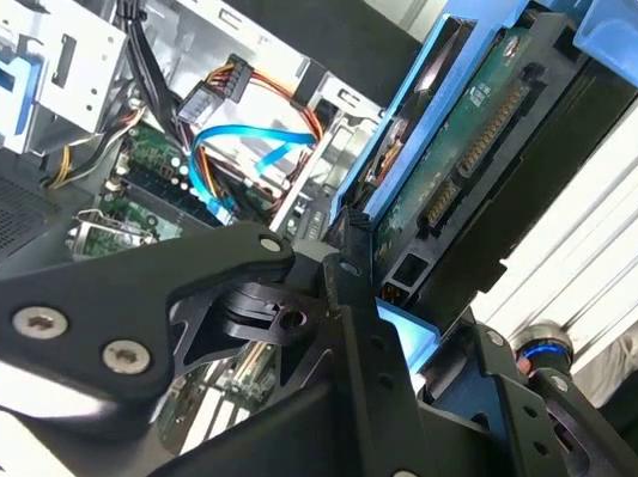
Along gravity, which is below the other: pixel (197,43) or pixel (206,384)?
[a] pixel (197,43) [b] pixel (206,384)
[b]
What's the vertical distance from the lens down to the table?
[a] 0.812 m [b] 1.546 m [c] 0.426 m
[c]
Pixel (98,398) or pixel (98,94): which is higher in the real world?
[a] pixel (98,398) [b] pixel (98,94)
[a]
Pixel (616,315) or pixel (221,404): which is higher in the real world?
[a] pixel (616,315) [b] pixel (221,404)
[b]
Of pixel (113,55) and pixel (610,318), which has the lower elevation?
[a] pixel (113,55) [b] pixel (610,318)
[b]
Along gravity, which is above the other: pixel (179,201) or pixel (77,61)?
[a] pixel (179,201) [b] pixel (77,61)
[b]
